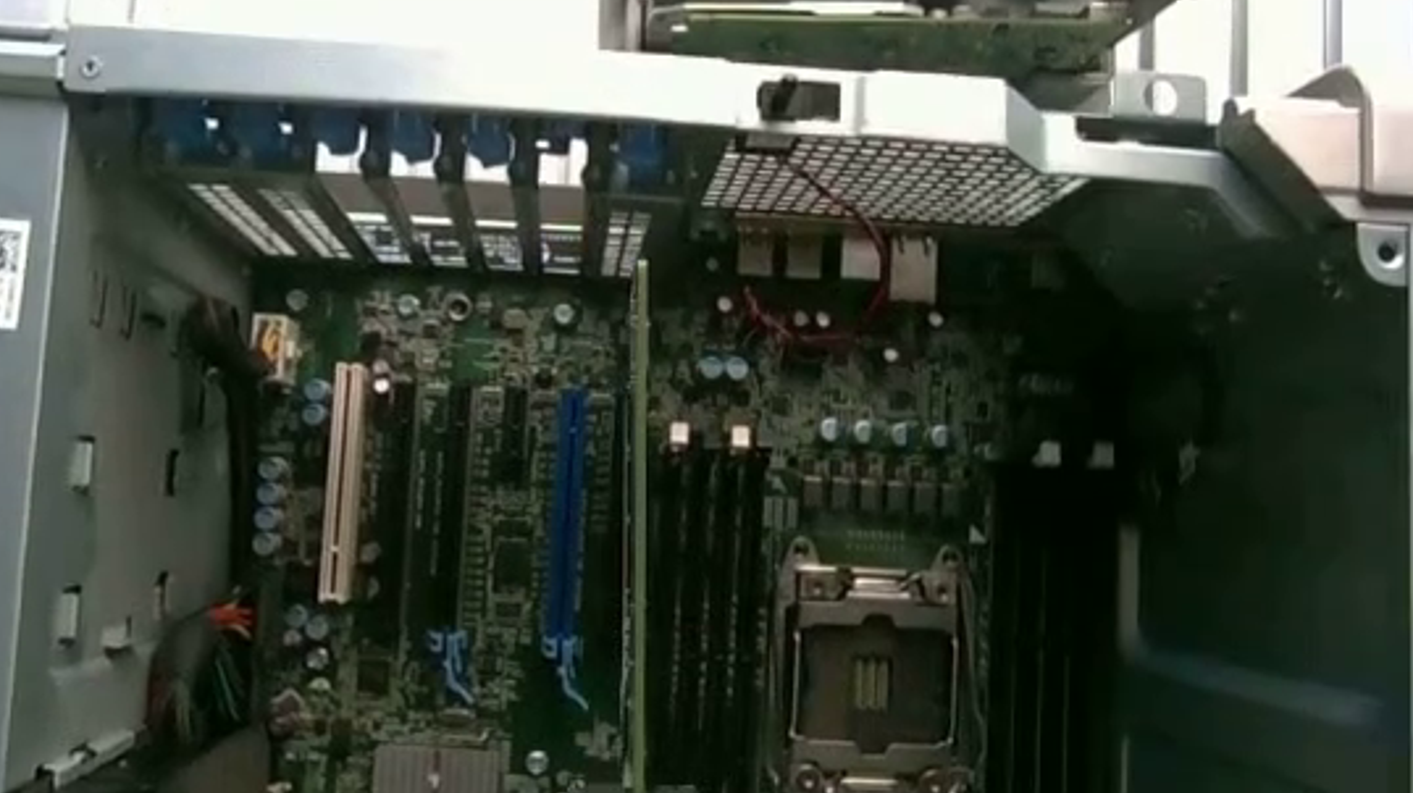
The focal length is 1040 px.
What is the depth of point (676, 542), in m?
0.383
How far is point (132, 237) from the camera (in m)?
0.285
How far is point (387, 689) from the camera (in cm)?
37.8
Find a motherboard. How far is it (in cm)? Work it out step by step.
Position in the image: (521, 618)
Opposite edges: (258, 592), (991, 592)
Size in pixels = 991 - 258 = 733 px
True size ≈ 26.7 cm
Depth = focal length * true size / size in pixels = 1040 * 26.7 / 733 = 37.9 cm
